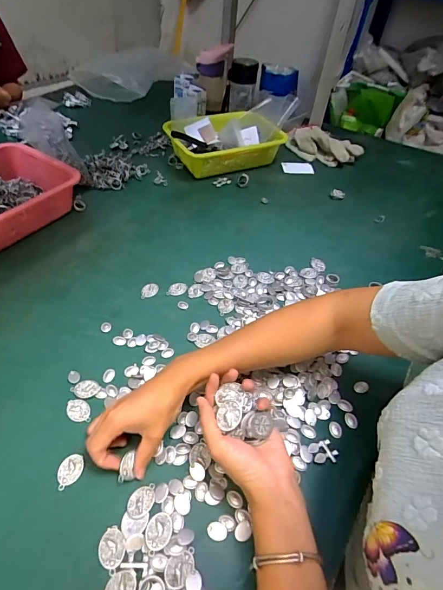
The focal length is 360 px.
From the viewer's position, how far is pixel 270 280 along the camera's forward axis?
2.014ft

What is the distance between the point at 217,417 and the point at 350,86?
6.189ft

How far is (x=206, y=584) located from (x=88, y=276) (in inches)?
17.53

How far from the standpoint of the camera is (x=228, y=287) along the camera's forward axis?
1.953 feet

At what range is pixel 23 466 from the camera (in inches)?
15.05

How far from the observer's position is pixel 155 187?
79.3 centimetres

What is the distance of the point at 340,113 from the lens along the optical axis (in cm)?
176.2

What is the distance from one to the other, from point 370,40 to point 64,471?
214.0cm

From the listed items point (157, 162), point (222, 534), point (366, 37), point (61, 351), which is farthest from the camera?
point (366, 37)

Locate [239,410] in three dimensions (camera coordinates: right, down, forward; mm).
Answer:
(18, 119, 371)

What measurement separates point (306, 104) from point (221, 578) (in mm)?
1077

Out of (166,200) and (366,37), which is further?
(366,37)

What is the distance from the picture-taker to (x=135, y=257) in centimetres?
64.2

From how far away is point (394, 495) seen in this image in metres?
0.265

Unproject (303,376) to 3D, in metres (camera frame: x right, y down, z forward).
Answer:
(0.110, 0.110, 0.489)

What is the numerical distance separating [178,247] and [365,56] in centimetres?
174.6

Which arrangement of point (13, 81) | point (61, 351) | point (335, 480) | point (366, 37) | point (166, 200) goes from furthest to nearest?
1. point (366, 37)
2. point (13, 81)
3. point (166, 200)
4. point (61, 351)
5. point (335, 480)

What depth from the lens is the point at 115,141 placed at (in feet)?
3.005

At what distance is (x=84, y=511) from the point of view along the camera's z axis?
364mm

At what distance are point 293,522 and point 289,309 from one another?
0.212m

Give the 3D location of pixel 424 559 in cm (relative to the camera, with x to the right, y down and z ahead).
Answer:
(12.3, 16.1, 22.4)

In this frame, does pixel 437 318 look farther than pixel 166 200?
No

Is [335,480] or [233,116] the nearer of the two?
[335,480]
